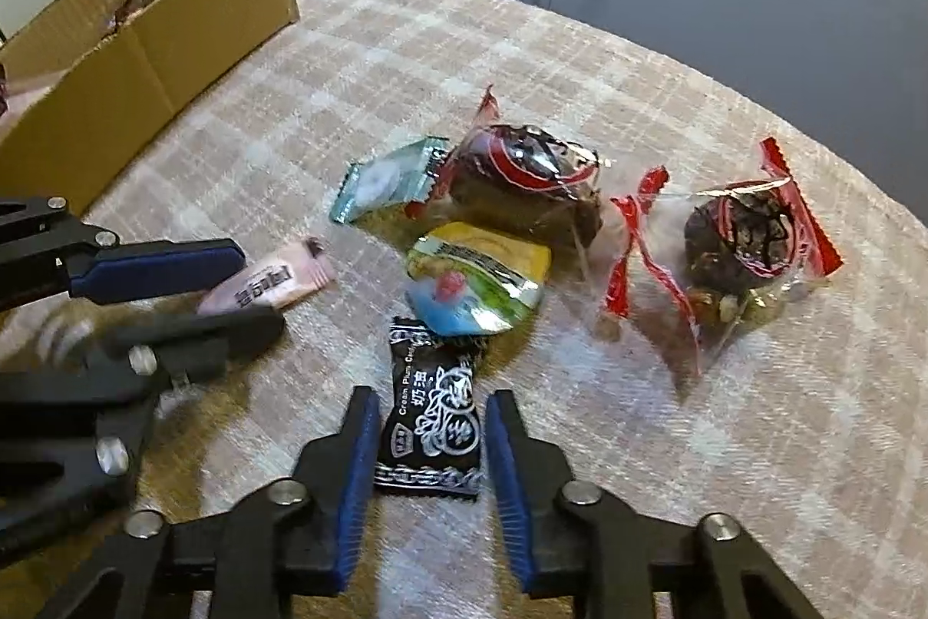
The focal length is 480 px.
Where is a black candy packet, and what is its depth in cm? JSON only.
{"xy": [430, 437], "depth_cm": 12.2}
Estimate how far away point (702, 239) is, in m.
0.12
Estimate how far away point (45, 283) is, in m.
0.11
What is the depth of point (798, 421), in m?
0.11
